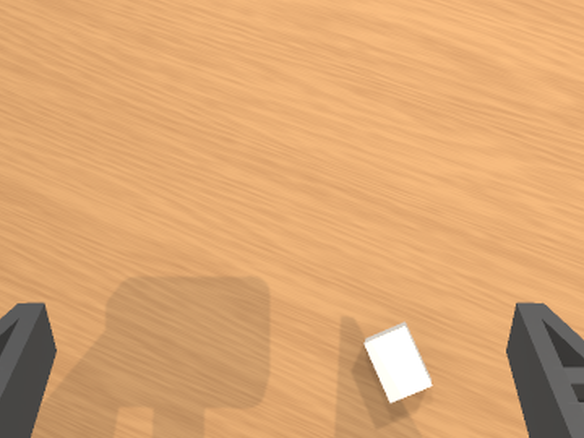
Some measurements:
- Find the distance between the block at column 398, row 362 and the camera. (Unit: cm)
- 37.5cm from the camera.
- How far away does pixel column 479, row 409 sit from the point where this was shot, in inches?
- 15.2in, roughly.
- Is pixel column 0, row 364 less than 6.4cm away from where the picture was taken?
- no
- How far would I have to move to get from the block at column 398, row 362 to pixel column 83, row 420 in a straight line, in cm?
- Roughly 17.7cm in a straight line.
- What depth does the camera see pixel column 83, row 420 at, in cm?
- Roughly 41.9cm from the viewpoint.
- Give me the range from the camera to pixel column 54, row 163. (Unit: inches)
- Depth: 16.6in.
